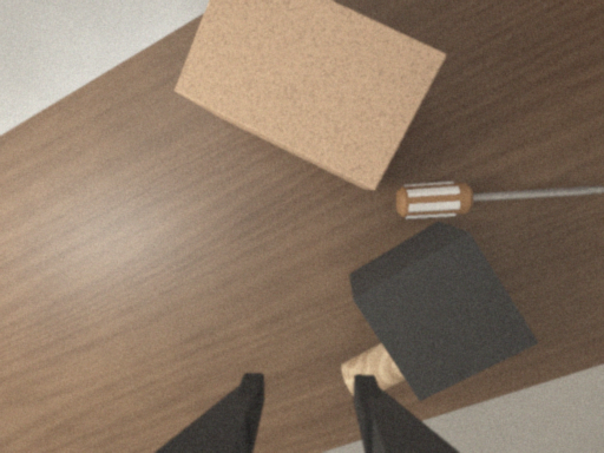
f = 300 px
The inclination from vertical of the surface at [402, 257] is 0 deg.
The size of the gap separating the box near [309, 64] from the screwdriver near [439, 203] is 21 millimetres.
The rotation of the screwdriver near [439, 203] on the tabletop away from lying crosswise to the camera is 4 deg.
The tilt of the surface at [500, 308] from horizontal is 0 deg.
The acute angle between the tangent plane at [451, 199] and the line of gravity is 83 deg.
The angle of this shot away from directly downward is 10 deg.
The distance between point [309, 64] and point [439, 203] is 120 millimetres.
